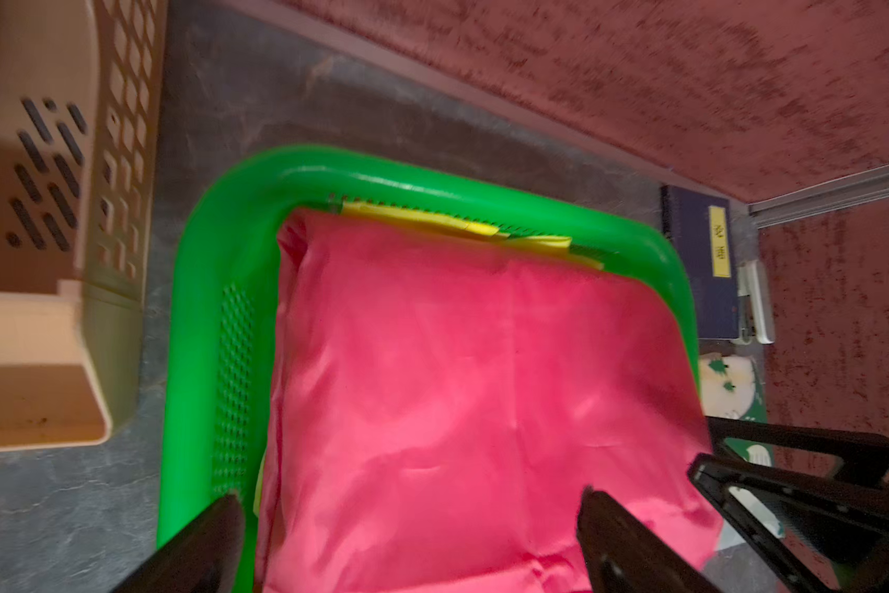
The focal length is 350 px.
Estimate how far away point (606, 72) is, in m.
0.351
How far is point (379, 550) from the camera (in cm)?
17.7
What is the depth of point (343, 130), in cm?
29.2
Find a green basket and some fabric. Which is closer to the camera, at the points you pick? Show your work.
Green basket: pixel (228, 251), depth ≈ 16.6 cm
Fabric: pixel (483, 380), depth ≈ 21.2 cm
Comparison: 16.6 < 21.2
Closer: green basket
